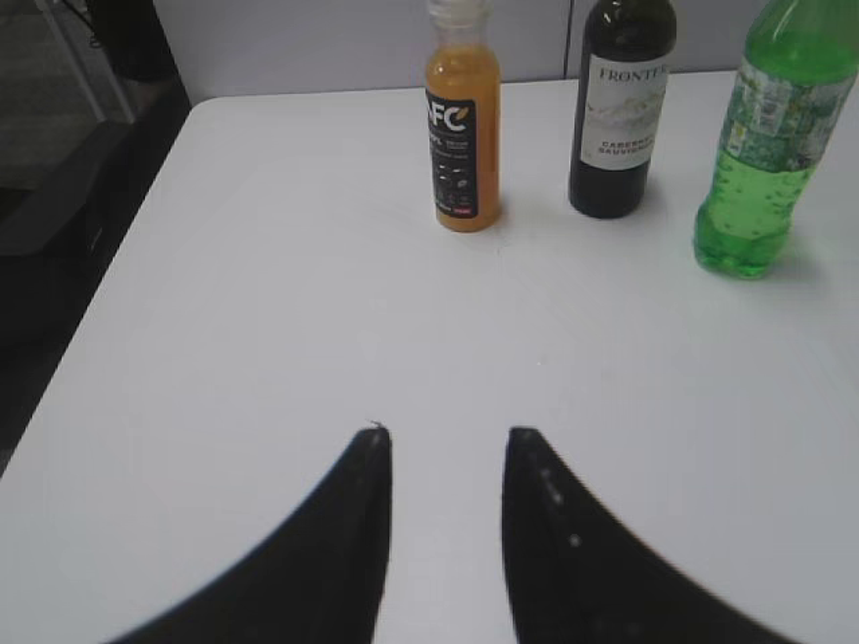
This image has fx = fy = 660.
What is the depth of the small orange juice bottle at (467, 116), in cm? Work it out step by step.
Physical span ≈ 4.9 cm
Edges: (428, 116), (498, 116)
Apparent span = 498 - 428 = 70 px
Distance from the camera = focal length · physical span / apparent span = 660 · 4.9 / 70 = 46.2 cm
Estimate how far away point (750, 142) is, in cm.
39.1
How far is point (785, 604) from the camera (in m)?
0.327
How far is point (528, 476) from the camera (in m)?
0.097
